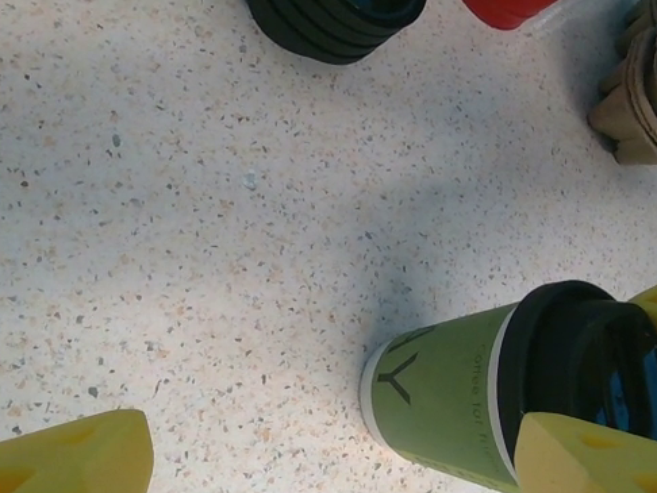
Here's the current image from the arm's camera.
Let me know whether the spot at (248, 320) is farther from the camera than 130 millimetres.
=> yes
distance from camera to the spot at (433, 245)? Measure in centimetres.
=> 31 centimetres
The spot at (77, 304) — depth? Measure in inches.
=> 8 inches
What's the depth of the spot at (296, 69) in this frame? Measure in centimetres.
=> 29 centimetres
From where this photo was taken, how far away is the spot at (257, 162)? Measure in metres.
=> 0.26 metres
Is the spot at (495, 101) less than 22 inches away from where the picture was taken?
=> yes
